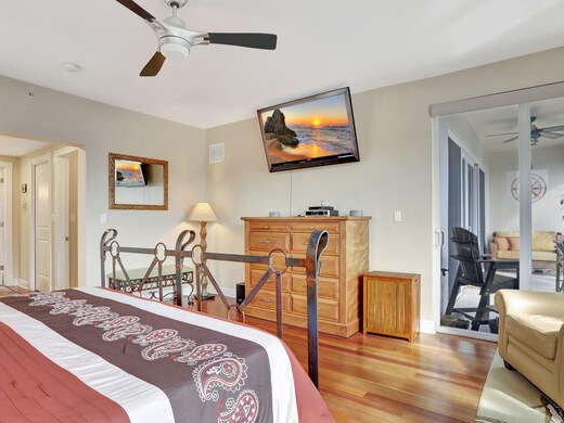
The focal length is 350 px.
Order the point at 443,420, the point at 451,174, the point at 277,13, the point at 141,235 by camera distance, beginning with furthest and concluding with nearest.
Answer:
the point at 141,235, the point at 451,174, the point at 277,13, the point at 443,420

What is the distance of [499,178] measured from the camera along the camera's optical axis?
3.14m

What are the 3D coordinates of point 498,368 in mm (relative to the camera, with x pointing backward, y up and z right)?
(-2459, -1146, 1587)

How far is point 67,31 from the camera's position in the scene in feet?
8.58

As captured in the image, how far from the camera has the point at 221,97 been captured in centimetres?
395

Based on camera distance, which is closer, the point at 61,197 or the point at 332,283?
the point at 332,283

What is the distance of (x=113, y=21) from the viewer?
97.0 inches

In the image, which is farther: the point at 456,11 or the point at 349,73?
the point at 349,73

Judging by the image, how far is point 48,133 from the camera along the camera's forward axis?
3.73 metres

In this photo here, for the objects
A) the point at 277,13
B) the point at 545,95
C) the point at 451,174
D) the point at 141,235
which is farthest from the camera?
the point at 141,235

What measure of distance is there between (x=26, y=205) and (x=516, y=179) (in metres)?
6.80

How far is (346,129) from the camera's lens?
142 inches

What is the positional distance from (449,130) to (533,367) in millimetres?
2216

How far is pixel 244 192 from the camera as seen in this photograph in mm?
4849

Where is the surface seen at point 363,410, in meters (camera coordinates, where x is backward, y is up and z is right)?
(-2.02, -1.16, 0.48)

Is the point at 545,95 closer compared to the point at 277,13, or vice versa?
the point at 277,13

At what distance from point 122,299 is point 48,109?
2.82 m

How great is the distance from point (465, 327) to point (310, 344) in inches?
95.0

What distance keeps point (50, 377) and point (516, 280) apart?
339 cm

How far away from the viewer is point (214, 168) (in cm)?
523

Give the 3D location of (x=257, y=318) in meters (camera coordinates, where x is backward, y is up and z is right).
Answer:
(-3.96, -1.21, -0.27)

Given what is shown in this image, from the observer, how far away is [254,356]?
1188 millimetres

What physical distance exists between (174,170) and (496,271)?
4.10m
